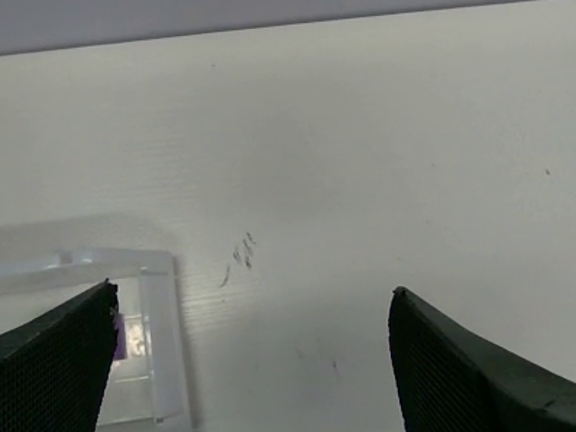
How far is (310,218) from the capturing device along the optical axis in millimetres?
423

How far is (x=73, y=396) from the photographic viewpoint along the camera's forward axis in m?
0.116

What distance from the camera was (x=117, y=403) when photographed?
0.379 metres

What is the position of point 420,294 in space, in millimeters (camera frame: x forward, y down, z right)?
(420, 58, 98)

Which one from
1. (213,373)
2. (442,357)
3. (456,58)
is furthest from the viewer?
(456,58)

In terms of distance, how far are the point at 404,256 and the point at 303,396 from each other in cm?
12.6

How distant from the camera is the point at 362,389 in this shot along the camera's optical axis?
40.2cm

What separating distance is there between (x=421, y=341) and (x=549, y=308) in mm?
356

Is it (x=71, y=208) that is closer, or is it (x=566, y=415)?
(x=566, y=415)

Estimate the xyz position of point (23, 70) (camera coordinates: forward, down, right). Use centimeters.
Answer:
(42.4, -11.1, -20.0)

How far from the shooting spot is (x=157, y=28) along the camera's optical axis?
428 millimetres

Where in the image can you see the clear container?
[2,285]

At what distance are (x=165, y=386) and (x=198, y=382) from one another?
4.5 cm

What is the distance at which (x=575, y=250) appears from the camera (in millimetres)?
439

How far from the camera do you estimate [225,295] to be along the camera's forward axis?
405mm

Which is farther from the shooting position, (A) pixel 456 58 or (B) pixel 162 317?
(A) pixel 456 58

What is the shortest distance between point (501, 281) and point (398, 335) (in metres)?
0.318

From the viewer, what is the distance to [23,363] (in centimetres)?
9.4
